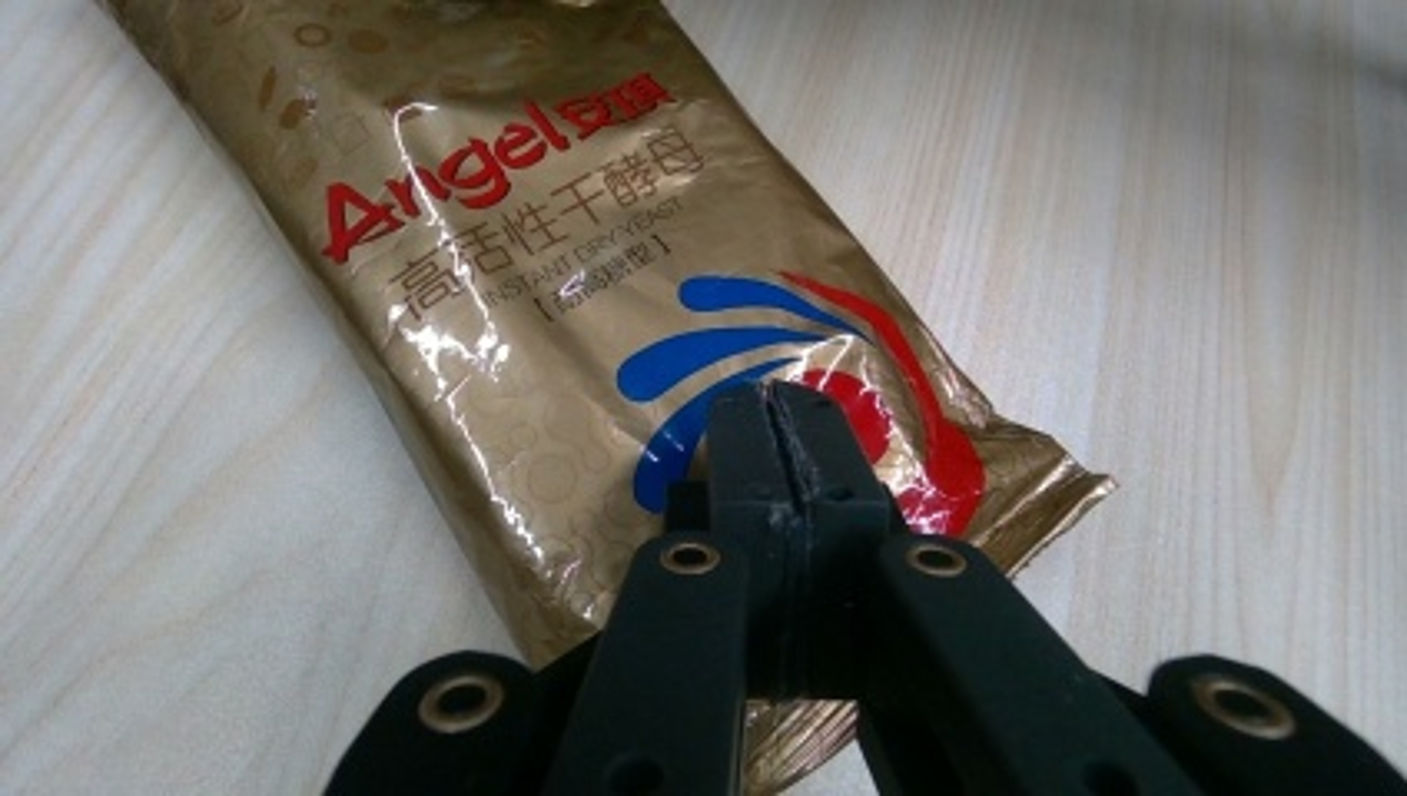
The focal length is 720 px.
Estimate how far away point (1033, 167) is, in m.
0.17
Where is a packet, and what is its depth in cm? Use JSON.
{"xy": [579, 257], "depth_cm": 11.8}
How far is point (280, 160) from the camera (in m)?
0.12
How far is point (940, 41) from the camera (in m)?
0.18
